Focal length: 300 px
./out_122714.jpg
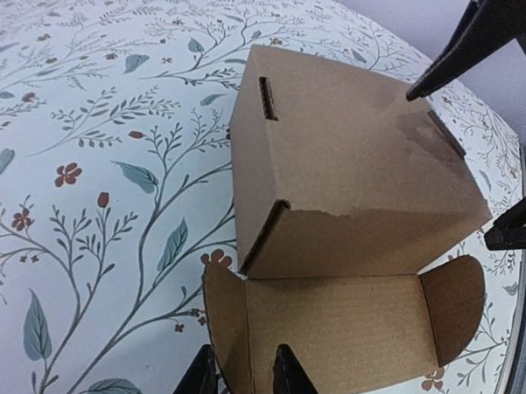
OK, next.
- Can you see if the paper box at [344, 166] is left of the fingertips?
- No.
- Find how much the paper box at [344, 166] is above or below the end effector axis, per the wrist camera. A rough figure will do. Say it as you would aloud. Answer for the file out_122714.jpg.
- Up six centimetres.
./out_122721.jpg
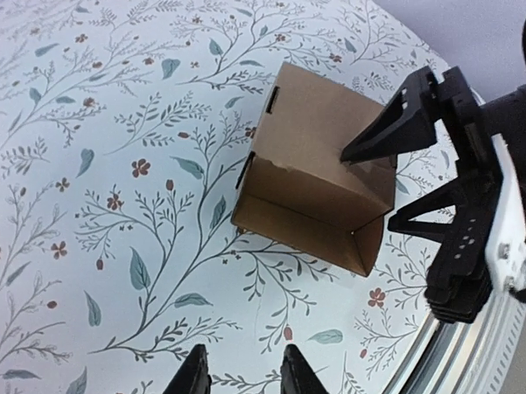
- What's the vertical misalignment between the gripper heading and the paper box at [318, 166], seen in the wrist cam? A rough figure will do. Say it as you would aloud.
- Up three centimetres.
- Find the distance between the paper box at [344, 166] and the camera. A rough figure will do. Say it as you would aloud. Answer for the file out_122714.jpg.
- Ten centimetres.
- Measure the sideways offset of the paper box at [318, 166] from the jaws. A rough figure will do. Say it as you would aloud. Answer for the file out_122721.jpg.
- Right five centimetres.
